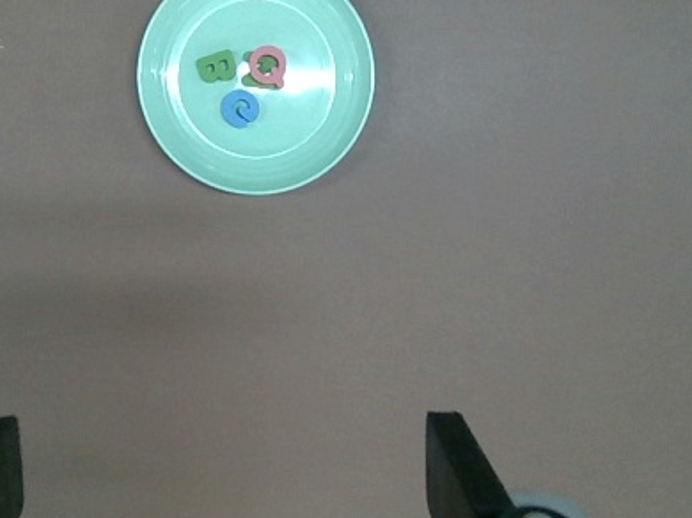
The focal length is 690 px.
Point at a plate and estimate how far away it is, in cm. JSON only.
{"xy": [254, 55], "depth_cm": 59.0}
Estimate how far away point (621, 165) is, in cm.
61.0
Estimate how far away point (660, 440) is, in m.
0.627
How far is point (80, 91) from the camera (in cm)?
59.6
